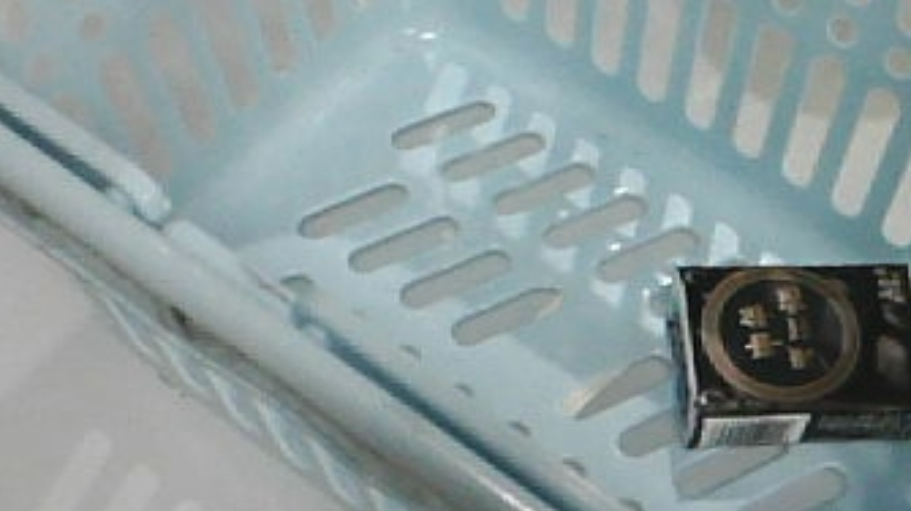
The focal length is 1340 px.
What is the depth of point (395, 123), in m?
0.465
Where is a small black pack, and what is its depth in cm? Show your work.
Pixel: (803, 354)
Edges: (799, 268), (802, 442)
Apparent span = sqrt((802 - 799)^2 + (442 - 268)^2) = 174 px
Actual span ≈ 5.4 cm
Distance = focal length * actual span / apparent span = 1340 * 5.4 / 174 = 41.6 cm
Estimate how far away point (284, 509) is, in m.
0.409
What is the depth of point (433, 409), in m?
0.221
